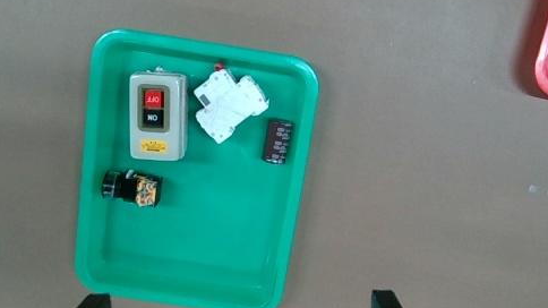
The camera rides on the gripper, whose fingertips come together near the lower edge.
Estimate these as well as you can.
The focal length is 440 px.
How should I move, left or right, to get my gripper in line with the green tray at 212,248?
The answer is left.
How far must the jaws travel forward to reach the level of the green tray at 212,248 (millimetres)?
Approx. 401 millimetres.
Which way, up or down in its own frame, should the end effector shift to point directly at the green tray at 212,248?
You'd move down.
